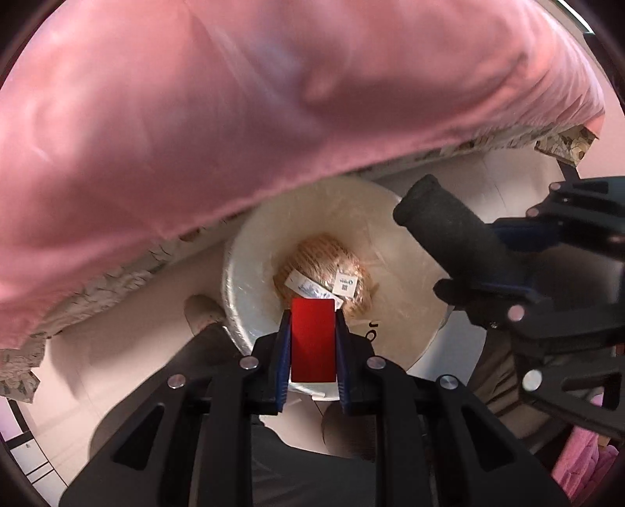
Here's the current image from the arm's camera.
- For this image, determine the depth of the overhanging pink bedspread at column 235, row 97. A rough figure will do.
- 7 cm
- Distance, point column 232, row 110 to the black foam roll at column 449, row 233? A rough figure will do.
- 10 cm
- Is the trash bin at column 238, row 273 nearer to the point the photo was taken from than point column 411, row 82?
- no
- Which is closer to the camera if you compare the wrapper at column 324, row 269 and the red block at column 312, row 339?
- the red block
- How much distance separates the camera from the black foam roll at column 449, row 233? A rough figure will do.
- 9 cm
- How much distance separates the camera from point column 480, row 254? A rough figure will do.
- 8 cm
